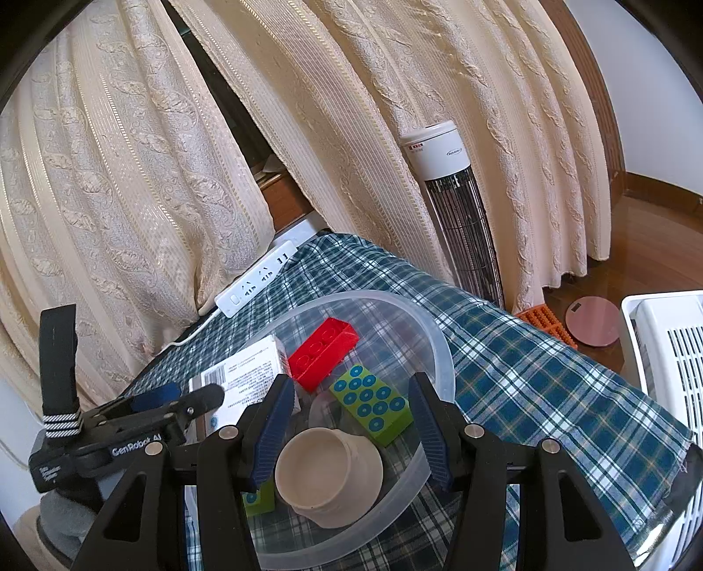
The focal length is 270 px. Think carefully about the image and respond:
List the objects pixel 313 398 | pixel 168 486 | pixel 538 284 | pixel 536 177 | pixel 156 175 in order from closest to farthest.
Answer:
pixel 168 486 → pixel 313 398 → pixel 156 175 → pixel 536 177 → pixel 538 284

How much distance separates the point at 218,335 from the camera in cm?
43.5

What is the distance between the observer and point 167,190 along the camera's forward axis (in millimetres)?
423

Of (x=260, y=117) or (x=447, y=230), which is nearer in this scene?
(x=260, y=117)

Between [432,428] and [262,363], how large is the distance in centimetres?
14.6

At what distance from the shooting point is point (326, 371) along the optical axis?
21.3 cm

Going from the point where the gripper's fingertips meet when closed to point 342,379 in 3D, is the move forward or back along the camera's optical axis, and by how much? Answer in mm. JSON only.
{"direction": "forward", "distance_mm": 58}

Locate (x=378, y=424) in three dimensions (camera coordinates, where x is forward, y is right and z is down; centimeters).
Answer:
(14.6, 1.4, 6.6)

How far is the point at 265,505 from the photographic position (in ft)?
0.44

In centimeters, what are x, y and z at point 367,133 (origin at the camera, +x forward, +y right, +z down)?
(38.9, 2.3, -29.8)

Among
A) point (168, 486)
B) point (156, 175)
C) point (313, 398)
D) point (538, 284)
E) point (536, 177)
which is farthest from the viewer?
point (538, 284)

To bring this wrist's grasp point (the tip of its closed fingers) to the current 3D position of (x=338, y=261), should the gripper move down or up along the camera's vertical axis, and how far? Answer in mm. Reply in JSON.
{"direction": "up", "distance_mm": 109}

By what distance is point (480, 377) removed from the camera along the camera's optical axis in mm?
147

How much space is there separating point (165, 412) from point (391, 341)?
0.575 feet

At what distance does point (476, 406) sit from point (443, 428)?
0.239 feet

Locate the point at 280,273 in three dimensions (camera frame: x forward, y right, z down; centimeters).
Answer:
(49.7, -13.7, -6.7)

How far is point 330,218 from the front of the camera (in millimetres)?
548

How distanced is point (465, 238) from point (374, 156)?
27.8cm

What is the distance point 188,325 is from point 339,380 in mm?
506

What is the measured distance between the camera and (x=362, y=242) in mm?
439

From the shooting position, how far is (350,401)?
0.552 feet

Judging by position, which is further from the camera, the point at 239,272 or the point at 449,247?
the point at 449,247

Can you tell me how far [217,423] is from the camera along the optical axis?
0.18 meters

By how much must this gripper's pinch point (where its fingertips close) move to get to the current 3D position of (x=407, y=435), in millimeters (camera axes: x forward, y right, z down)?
(17, 31, 39)

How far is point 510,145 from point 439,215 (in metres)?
0.32

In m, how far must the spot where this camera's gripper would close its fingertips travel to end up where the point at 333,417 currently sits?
0.07

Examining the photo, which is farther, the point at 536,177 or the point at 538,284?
the point at 538,284
